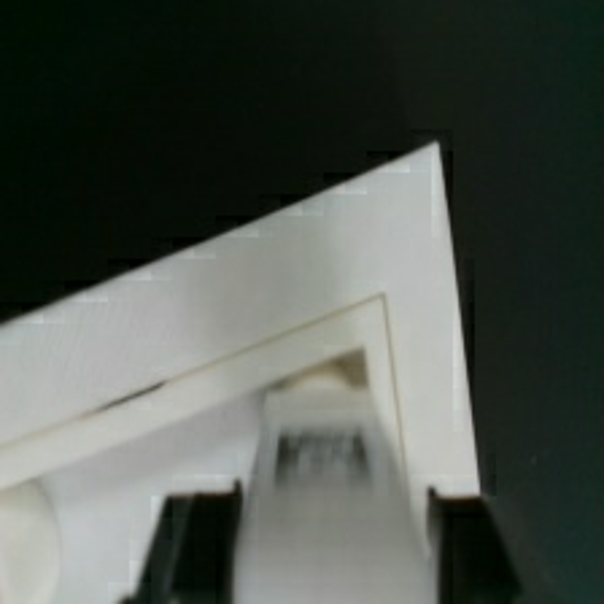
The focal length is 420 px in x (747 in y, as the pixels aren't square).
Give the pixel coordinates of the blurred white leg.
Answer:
[324, 481]

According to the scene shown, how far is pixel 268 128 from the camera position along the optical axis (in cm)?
14.9

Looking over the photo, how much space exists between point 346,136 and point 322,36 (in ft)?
0.068

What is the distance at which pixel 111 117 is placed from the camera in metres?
0.150

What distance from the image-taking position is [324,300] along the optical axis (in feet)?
0.408

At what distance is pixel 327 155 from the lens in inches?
5.89

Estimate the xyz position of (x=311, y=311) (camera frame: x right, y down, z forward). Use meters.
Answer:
(0.001, 0.002, 0.125)

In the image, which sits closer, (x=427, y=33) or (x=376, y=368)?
(x=376, y=368)

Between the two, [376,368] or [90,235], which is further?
[90,235]

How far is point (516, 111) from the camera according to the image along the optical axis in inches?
5.81

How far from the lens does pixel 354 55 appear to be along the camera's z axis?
147 mm

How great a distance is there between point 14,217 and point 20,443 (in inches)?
1.96

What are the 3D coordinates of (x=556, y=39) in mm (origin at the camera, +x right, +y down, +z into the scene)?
(85, -50, 146)

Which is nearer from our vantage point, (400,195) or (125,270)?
(400,195)

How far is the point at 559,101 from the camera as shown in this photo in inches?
5.78

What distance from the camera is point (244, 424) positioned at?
0.155 metres

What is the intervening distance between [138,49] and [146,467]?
0.084 meters

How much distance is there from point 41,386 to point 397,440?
0.107 metres
